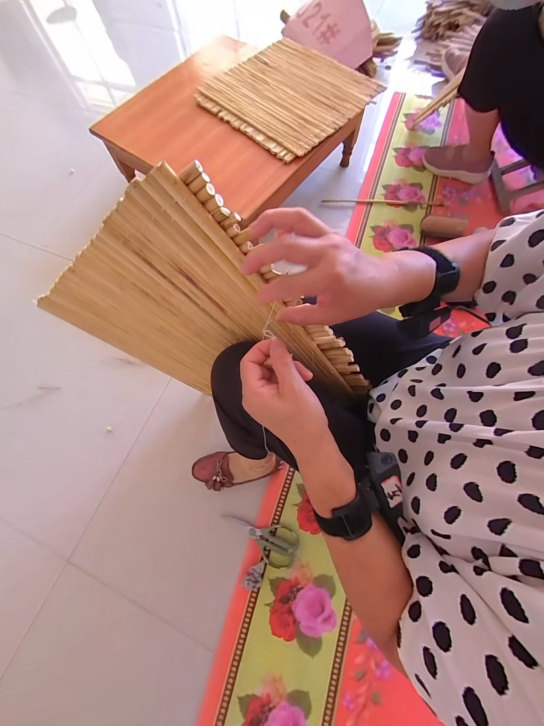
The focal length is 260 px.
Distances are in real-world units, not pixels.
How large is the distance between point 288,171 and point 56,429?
1.066 m

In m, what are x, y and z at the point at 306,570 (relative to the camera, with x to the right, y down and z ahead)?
(0.088, 0.527, 0.658)

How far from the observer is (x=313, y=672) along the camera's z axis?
1.947 ft

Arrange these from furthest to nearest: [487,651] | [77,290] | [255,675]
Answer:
1. [255,675]
2. [77,290]
3. [487,651]

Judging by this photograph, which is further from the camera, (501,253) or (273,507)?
(273,507)

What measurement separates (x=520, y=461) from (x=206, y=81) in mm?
1276

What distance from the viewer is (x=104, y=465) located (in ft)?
2.467

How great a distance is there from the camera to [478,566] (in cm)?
20.6

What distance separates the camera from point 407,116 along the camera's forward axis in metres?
1.146

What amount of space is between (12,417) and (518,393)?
1.203 metres

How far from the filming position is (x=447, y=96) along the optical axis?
38.77 inches

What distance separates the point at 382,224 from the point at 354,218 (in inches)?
4.89

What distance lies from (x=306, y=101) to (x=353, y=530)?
1161 millimetres

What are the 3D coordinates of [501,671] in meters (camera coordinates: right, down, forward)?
(0.146, 0.196, 0.164)

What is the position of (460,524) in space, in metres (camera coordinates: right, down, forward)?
(0.157, 0.134, 0.215)

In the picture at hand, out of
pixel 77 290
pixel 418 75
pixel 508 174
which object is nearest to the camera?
pixel 77 290

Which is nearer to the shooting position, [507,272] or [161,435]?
[507,272]

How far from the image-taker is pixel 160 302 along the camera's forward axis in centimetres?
38.1

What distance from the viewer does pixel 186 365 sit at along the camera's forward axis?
1.955 ft

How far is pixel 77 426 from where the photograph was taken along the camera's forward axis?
80.4 centimetres

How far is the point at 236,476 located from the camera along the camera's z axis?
688 mm

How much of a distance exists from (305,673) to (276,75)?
1.708 metres

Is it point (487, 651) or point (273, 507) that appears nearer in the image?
point (487, 651)
